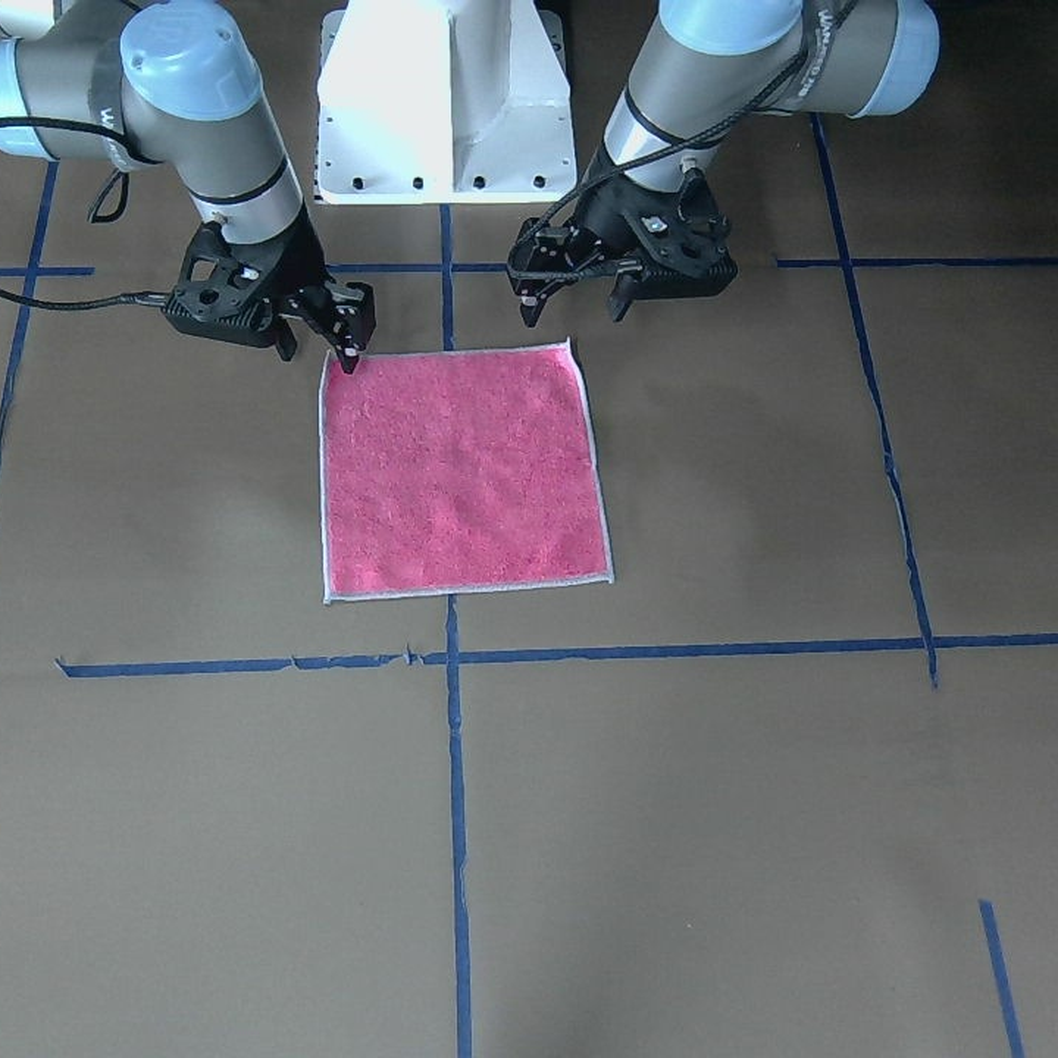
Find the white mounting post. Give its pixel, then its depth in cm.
(418, 100), 100.4 cm
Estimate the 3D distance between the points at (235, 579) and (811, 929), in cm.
53.4
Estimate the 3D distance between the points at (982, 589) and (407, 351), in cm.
55.7
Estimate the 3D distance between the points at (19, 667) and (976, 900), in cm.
77.2
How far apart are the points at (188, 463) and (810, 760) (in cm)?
58.6
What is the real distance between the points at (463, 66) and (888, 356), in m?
0.487
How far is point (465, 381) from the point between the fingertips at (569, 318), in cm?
12.6
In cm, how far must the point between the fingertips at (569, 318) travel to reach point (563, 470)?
13.7
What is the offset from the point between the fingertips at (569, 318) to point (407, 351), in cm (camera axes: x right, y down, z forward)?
-14.8, 1.2, 9.4
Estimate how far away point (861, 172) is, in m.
1.071
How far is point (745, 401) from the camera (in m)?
0.956
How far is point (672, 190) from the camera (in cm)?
69.0
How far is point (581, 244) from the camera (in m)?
0.762
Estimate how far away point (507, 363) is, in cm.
94.7
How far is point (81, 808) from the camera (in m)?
0.778
